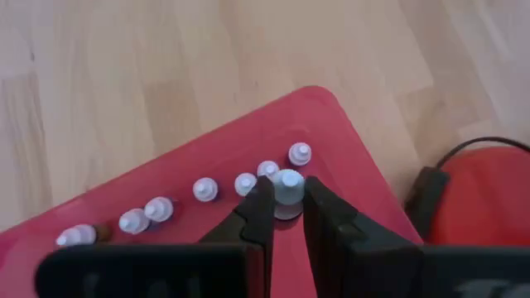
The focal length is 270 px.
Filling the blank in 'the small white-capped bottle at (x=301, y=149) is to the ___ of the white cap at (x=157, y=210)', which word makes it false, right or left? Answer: left
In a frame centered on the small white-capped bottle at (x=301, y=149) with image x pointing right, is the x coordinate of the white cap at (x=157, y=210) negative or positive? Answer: negative
